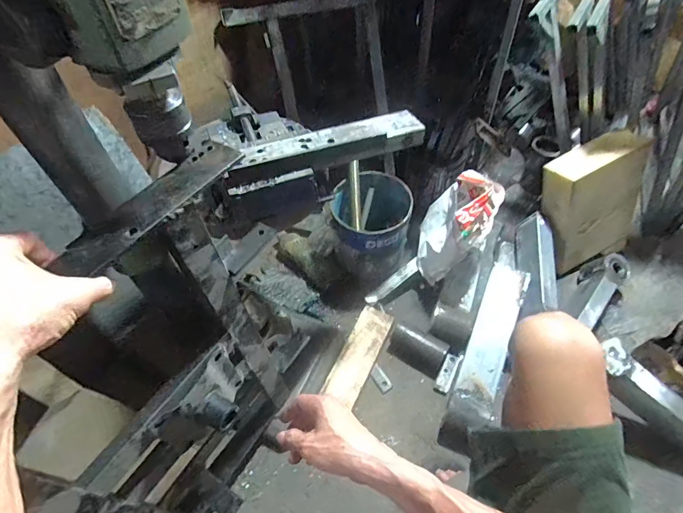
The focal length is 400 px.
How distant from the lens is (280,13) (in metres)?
1.097

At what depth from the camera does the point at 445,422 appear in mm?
781

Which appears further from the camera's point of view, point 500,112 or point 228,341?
point 500,112

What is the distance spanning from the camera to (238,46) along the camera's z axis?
1.109 metres

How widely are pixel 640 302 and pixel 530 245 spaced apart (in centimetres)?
31.3

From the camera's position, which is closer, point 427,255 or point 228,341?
point 228,341

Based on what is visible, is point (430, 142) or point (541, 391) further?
point (430, 142)

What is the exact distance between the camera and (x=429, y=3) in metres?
0.950

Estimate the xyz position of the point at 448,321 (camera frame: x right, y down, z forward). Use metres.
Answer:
(0.241, 0.145, 0.889)

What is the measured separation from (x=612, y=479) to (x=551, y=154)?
3.227ft

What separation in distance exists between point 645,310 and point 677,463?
348mm

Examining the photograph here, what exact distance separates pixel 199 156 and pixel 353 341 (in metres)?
0.604

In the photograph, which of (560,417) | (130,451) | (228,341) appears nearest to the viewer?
(560,417)

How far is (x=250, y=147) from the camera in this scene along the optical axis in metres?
0.603

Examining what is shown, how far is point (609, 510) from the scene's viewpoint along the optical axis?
0.394 m

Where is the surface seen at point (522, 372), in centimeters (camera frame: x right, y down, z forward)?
(20.4, 13.0, 44.5)

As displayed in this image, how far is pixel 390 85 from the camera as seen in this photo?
1107mm

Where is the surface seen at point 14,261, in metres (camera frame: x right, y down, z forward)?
(-0.232, 0.004, 0.291)

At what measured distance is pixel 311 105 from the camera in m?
1.370

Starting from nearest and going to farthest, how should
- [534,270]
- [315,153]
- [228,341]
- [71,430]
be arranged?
1. [228,341]
2. [315,153]
3. [71,430]
4. [534,270]

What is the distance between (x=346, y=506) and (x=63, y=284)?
64.5 cm

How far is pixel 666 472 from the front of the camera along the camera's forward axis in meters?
0.744

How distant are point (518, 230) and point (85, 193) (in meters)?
0.914
